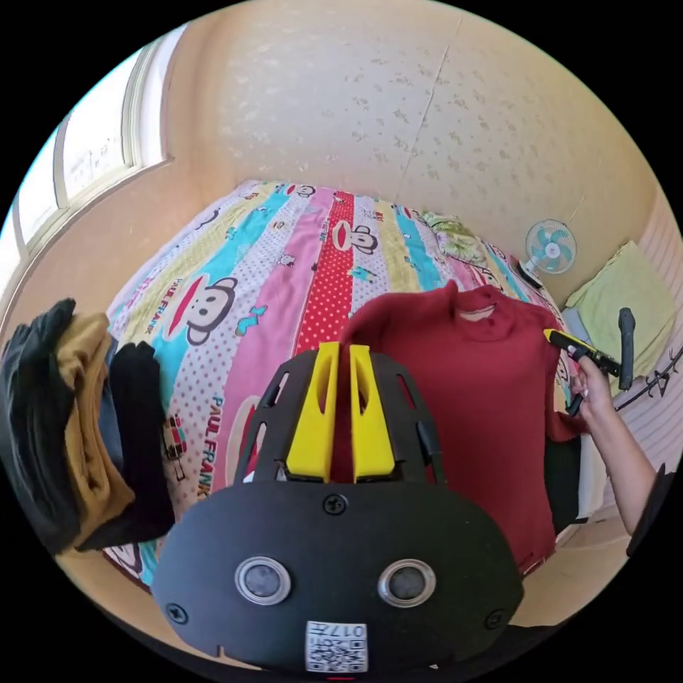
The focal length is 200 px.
**Question:** Of the spot at 242,184 and the spot at 262,388, which is a longer way from the camera?
**Answer:** the spot at 242,184

**Question:** Of the spot at 350,214 and the spot at 177,392, which is a longer way from the camera?
**Answer:** the spot at 350,214

**Question:** Of the spot at 336,277 and the spot at 318,168, which is a longer way from the camera?
**Answer:** the spot at 318,168

**Question:** how far between the spot at 318,168 and the spot at 350,214
**Answer:** 46 cm

**Question:** depth from camera for the spot at 205,378
**Answer:** 32 cm

**Question:** Can you measure the spot at 242,184 to the spot at 205,378?
**Answer:** 123 cm

**Question:** In three-dimensional space, how far apart are the spot at 262,388 and the spot at 336,277?
**Answer:** 35 cm

